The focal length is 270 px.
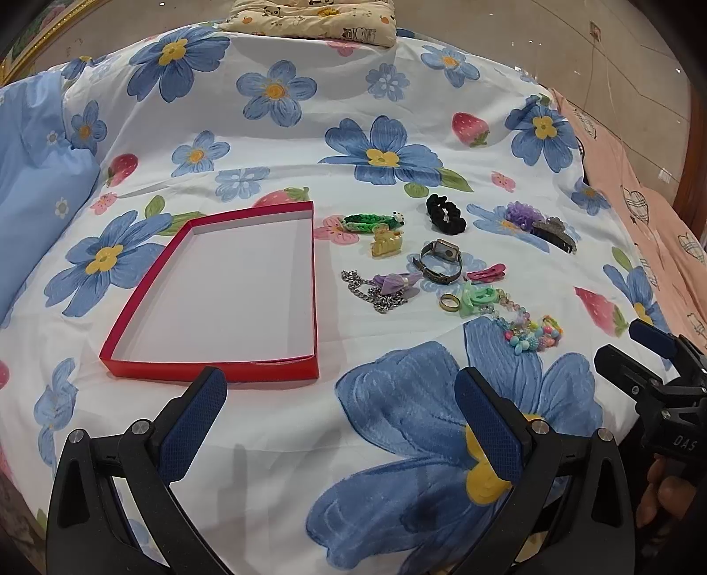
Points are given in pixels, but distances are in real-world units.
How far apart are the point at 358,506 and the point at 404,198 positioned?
44.0cm

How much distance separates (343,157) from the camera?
0.556 m

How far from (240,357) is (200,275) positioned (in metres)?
0.152

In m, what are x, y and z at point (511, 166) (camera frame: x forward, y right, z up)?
(0.582, 0.468, 0.339)

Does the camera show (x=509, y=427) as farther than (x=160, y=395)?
No

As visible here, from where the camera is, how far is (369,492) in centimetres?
13.8

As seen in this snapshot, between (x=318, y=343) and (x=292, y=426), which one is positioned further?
(x=318, y=343)

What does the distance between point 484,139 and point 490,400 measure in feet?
2.493

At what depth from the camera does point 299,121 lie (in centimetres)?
53.4

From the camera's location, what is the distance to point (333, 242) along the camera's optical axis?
0.358 metres

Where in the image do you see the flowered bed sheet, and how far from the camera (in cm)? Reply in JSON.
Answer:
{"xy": [274, 442], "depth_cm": 14.8}

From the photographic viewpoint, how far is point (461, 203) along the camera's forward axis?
0.458m

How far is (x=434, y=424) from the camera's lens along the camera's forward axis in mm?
170

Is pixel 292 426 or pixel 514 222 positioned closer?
pixel 292 426

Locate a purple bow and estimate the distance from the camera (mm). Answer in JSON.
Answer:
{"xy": [396, 281], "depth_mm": 270}

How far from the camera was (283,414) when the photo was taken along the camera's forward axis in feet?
0.517

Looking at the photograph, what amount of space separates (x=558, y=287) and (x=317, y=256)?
33.4 cm

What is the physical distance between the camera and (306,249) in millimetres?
350

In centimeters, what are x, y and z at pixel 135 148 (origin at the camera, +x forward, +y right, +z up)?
(47.8, -52.6, 36.4)
